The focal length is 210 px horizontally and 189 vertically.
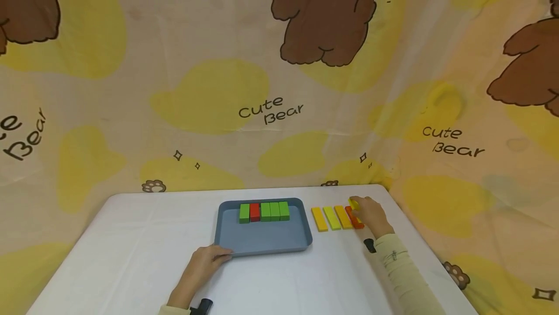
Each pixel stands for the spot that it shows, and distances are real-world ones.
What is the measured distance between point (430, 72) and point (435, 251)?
0.574 m

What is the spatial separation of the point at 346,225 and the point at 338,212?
55 millimetres

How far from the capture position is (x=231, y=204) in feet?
2.192

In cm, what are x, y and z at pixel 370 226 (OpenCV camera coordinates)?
(23.0, 20.1, 54.1)

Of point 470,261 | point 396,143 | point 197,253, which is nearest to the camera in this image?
point 197,253

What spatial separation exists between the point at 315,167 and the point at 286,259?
0.339m

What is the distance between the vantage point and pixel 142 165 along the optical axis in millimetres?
639

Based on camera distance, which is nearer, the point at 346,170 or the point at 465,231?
the point at 465,231

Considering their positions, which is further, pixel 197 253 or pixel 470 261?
pixel 470 261

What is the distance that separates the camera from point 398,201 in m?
0.765

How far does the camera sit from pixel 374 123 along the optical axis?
0.695 meters

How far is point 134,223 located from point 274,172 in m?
0.461

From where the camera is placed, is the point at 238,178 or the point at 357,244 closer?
the point at 357,244

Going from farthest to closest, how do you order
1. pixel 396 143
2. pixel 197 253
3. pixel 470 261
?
pixel 396 143
pixel 470 261
pixel 197 253

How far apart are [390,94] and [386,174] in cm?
37.1

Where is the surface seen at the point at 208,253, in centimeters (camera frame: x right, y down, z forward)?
(-17.3, 24.8, 48.0)

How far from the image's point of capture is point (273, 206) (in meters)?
0.683

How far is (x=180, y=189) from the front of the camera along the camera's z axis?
729mm

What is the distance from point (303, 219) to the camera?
651 mm

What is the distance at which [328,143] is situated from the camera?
0.688 metres

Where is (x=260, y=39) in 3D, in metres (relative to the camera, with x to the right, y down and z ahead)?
(-0.050, -0.293, 0.464)

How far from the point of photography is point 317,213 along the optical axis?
693mm

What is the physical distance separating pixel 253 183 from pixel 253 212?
134mm
